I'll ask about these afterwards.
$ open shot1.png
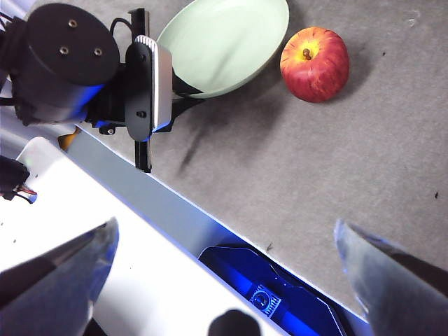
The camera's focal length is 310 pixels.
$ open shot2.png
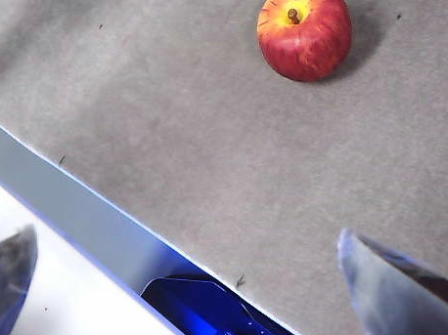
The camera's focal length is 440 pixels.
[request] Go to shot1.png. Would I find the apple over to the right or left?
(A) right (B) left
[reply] A
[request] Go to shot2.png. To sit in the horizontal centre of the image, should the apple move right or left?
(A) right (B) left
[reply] B
